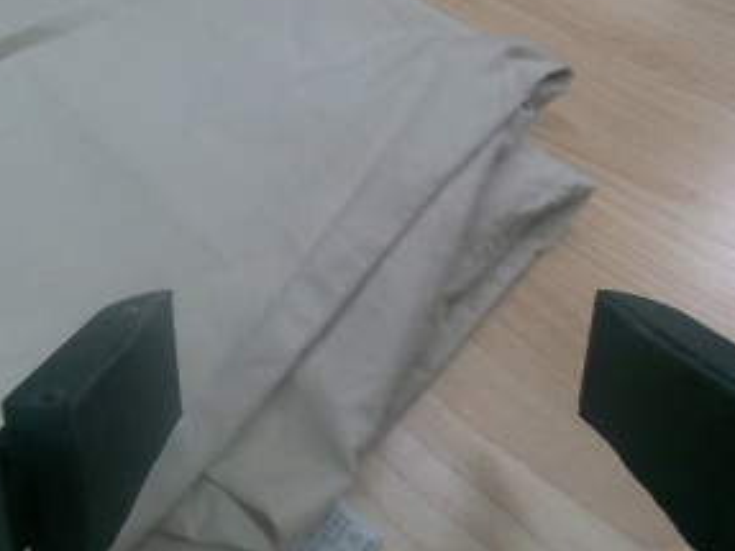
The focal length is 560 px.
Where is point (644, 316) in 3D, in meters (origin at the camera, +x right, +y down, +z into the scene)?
(0.039, 0.006, 0.082)

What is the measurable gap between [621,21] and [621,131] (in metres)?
0.072

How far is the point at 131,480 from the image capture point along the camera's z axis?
2.80 inches

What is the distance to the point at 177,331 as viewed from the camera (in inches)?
4.97

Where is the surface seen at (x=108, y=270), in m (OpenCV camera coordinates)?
(-0.063, -0.001, 0.132)

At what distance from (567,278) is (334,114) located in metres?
0.082

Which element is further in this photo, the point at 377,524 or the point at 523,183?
the point at 523,183

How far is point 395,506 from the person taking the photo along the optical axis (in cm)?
12.6

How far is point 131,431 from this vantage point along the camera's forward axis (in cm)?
7.1

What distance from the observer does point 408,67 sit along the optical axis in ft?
0.534

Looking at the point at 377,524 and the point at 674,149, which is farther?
the point at 674,149

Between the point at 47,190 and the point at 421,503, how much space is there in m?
0.122

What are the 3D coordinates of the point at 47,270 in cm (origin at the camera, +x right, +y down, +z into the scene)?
(-7.8, -0.1, 13.0)

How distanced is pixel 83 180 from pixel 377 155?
0.078m

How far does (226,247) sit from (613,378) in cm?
9.0

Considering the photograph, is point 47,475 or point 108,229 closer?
point 47,475

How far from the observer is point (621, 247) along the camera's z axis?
0.173 m

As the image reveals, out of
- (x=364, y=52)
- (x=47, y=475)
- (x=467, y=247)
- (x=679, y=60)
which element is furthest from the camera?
(x=679, y=60)

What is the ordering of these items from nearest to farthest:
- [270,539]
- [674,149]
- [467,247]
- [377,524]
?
1. [270,539]
2. [377,524]
3. [467,247]
4. [674,149]

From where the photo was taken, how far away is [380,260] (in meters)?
0.129

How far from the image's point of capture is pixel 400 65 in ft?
0.537

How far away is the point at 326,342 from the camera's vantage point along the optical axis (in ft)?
0.399

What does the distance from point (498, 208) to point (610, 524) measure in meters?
0.081
